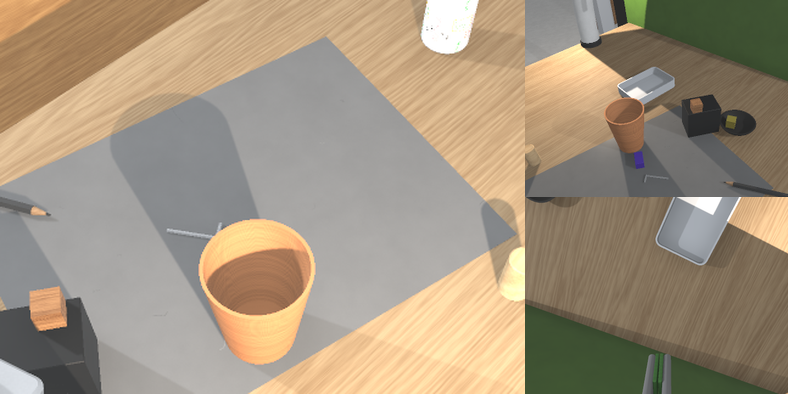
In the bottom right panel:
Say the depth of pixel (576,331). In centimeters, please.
43.9cm.

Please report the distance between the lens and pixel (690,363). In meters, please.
0.468m.

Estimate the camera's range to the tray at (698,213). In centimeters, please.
36.7cm.

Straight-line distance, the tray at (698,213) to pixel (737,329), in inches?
10.4in.

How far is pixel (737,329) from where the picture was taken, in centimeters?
43.1cm.

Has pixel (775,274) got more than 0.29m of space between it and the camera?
Yes.

